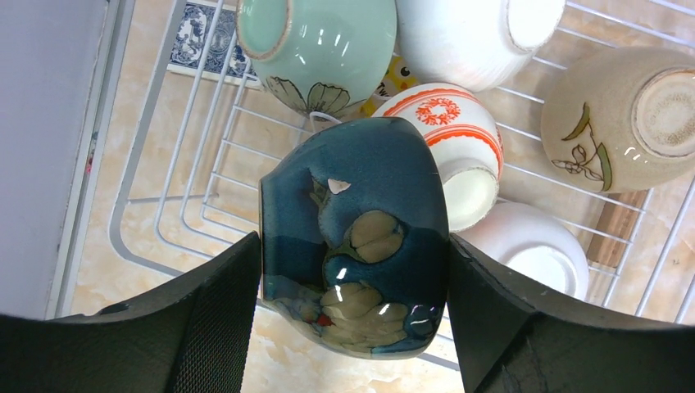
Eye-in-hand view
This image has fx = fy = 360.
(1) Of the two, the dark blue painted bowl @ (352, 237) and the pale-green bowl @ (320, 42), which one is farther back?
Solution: Checking the dark blue painted bowl @ (352, 237) against the pale-green bowl @ (320, 42), the farther from the camera turns out to be the pale-green bowl.
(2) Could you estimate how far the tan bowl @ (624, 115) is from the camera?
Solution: The scene depth at the tan bowl @ (624, 115) is 0.237 metres.
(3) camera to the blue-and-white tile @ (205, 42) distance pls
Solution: The blue-and-white tile @ (205, 42) lies at roughly 0.306 metres from the camera.
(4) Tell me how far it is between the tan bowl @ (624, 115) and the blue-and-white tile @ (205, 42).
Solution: The distance of the tan bowl @ (624, 115) from the blue-and-white tile @ (205, 42) is about 0.329 metres.
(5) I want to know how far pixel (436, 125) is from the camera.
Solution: The z-distance from the camera to pixel (436, 125) is 0.214 metres.
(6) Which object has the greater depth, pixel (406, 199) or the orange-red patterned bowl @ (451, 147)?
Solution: Of pixel (406, 199) and the orange-red patterned bowl @ (451, 147), the more distant from the viewpoint is the orange-red patterned bowl @ (451, 147).
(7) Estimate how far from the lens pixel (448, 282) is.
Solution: The distance between the camera and pixel (448, 282) comes out to 0.132 metres.
